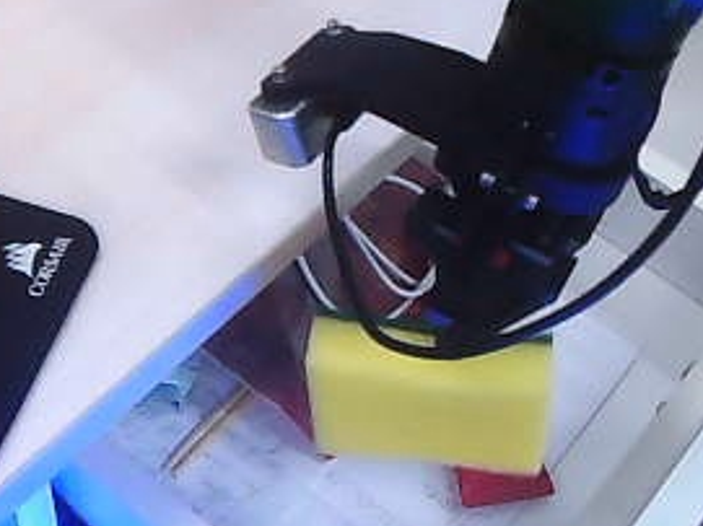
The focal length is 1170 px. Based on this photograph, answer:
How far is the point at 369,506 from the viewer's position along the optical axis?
55.2 centimetres

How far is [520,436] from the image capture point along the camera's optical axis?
1.572 ft

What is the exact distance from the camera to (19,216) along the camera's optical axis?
45.7 cm

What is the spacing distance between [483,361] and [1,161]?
20.8cm

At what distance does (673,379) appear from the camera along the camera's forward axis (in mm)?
632

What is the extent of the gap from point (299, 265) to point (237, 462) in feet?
0.361

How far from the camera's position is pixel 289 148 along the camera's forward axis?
43.9cm

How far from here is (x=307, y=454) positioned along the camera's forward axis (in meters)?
0.561

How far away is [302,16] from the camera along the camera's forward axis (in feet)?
1.802

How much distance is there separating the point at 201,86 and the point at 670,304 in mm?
303

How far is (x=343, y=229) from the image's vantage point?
1.577ft

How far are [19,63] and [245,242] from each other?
12.9cm

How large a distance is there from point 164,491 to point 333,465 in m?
0.118

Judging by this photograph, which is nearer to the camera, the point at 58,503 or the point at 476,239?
the point at 476,239

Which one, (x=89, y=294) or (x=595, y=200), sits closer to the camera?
(x=595, y=200)

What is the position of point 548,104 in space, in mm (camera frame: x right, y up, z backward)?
(63, 51, -380)

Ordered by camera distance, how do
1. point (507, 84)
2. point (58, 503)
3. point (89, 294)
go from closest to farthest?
point (507, 84) → point (89, 294) → point (58, 503)

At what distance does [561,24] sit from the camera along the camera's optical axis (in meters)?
0.363

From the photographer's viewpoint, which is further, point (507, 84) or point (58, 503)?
point (58, 503)

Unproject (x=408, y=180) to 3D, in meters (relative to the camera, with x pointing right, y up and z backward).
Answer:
(0.027, 0.038, -0.548)

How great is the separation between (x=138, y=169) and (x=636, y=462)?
0.270 m

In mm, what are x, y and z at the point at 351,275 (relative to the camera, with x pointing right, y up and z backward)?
(0, -5, -469)

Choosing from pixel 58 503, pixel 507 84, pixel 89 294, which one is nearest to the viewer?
pixel 507 84
